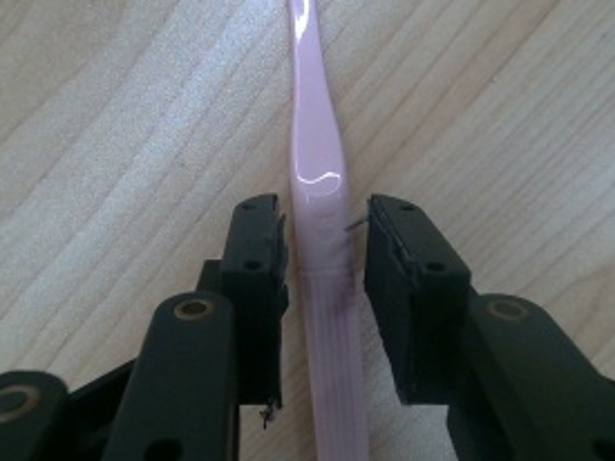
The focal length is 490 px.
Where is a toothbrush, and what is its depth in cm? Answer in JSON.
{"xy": [318, 160], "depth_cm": 11.0}
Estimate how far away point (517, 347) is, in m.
0.065
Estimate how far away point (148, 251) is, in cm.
11.4
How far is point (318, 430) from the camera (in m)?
0.119
